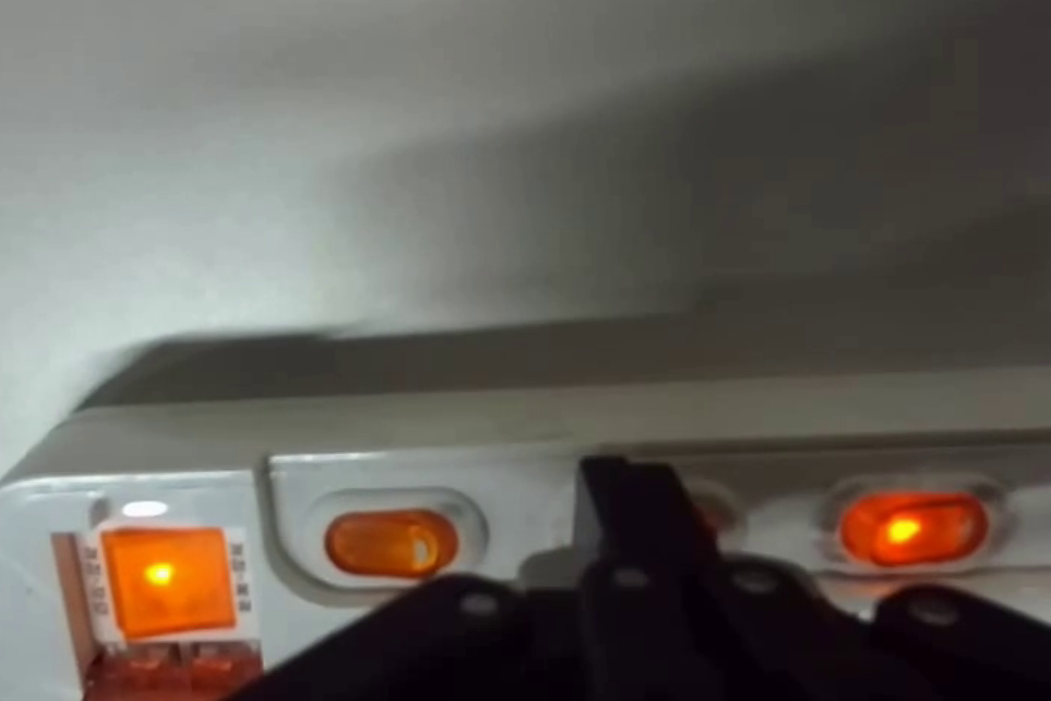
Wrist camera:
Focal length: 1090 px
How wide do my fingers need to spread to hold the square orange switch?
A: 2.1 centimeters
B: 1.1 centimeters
A: 2.1 centimeters
